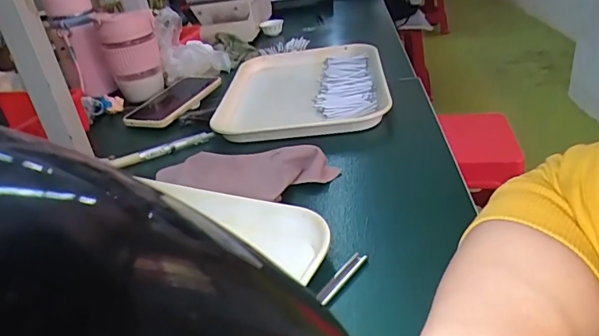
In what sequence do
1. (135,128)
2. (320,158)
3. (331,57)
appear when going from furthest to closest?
(331,57) → (135,128) → (320,158)

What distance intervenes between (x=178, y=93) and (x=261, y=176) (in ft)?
1.30

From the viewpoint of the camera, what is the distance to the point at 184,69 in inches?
30.43

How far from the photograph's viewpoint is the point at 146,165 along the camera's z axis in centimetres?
56.9

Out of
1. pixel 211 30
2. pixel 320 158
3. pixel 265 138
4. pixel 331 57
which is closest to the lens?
pixel 320 158

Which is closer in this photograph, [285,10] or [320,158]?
[320,158]

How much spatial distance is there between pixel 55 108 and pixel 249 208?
270 mm

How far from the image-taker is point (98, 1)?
0.89 metres

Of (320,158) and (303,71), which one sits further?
(303,71)

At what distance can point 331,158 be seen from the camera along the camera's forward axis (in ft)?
1.68

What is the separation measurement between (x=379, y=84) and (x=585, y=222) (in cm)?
38.1

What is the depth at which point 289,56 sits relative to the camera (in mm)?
803

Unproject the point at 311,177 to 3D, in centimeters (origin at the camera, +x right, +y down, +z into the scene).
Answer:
(1.2, 0.9, 46.3)

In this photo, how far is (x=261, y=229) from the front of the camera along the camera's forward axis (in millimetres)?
416

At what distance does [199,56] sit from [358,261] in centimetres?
53.1

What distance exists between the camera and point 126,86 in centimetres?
76.9

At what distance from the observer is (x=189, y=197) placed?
17.62 inches

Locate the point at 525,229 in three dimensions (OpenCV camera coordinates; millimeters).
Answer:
(124, 34, 255)

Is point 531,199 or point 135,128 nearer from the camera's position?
point 531,199

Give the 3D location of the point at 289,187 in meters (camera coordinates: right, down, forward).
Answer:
(-0.010, 0.019, 0.458)

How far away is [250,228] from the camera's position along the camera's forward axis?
424 mm

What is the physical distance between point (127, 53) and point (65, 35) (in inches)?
3.85

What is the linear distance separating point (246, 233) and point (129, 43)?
0.45 metres
